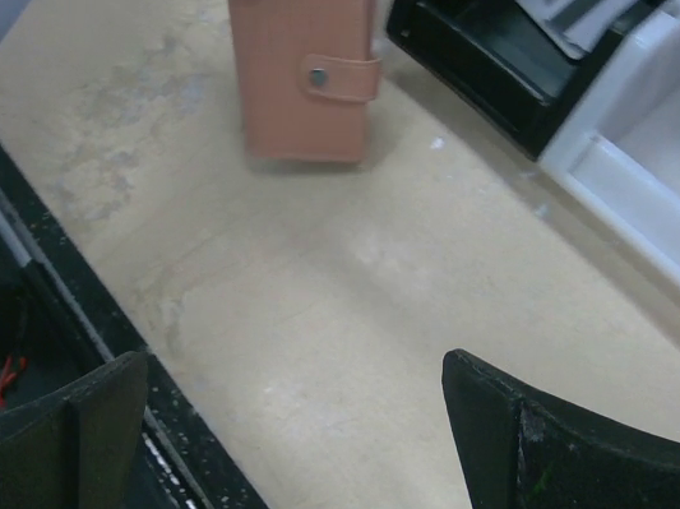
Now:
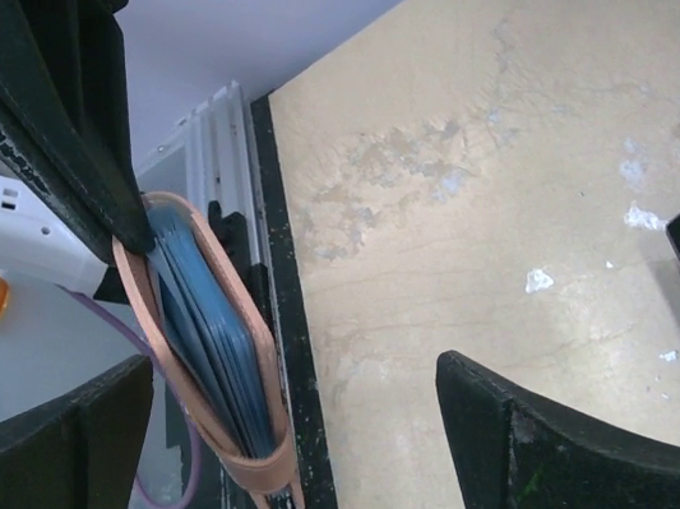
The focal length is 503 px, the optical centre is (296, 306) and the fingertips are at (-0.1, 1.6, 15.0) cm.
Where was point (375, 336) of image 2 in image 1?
[185, 265]
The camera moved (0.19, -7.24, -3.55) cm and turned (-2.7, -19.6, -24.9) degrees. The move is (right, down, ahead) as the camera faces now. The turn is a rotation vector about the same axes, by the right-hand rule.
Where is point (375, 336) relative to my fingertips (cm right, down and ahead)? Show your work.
In image 1: (185, 265)
Lens distortion: small
With the camera's turn undone = (185, 265) rotated by (2.7, 19.6, 24.9) degrees = (386, 236)
Shift in y = 236 − 336 = -100 px
Pixels from centre = 236 − 306 = -70 px
Depth = (focal length × move down − pixels from centre × move ahead) ÷ shift = (503 × (-7.24) − (-70) × (-3.55)) ÷ (-100) = (-3641.72 − 248.5) ÷ (-100) = -3890.22 ÷ (-100) = 38.9 cm
Right of the camera = (x − centre x) × depth ÷ focal length = (375 − 296) × 38.9 ÷ 503 = 6.1 cm
Down from the camera = (y − centre y) × depth ÷ focal length = (336 − 306) × 38.9 ÷ 503 = 2.3 cm
From the fingertips = (right, down, depth) − fingertips = (6.1, 2.3, 38.9) − (-0.1, 1.6, 15.0) = (6.2, 0.7, 23.9) cm
If I closed now, would that point be between the fingertips? no
